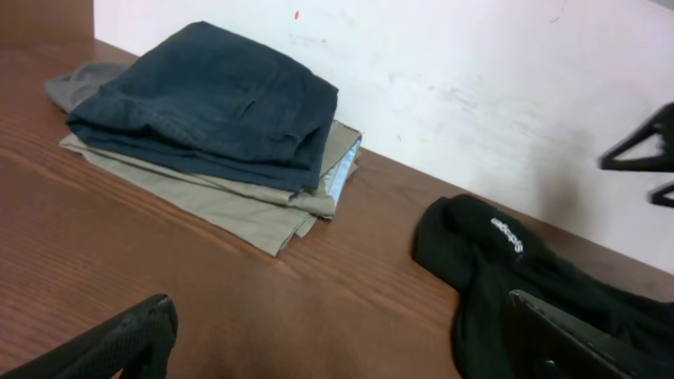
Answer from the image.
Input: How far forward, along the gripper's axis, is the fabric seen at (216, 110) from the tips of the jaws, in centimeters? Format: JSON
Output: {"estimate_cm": 34.7}
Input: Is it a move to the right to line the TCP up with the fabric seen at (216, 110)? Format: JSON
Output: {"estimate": false}
